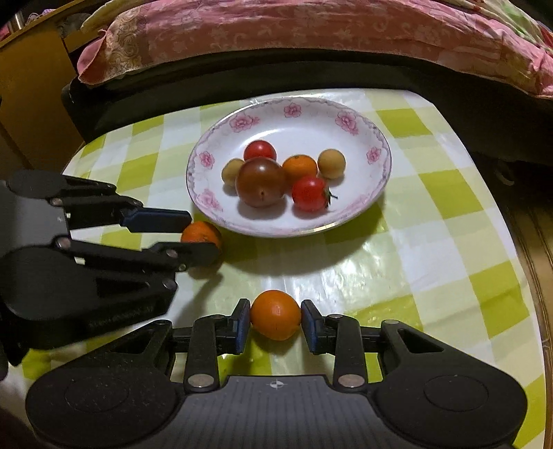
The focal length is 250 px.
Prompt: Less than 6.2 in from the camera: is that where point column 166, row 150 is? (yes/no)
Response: No

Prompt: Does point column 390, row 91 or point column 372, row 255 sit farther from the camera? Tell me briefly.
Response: My answer is point column 390, row 91.

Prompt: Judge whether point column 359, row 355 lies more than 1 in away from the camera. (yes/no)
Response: Yes

